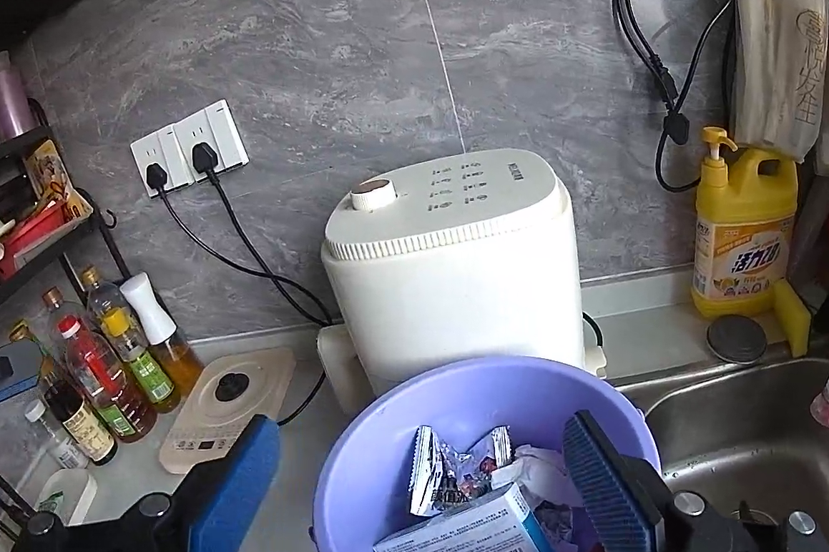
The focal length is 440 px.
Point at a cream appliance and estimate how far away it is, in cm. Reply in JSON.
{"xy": [448, 257], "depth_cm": 28.5}
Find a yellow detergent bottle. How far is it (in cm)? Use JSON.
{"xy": [747, 206], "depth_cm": 38.5}
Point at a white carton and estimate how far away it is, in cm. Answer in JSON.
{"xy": [492, 541], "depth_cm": 22.8}
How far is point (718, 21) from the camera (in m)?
0.341
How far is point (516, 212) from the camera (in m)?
0.279
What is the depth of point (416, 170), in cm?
42.6
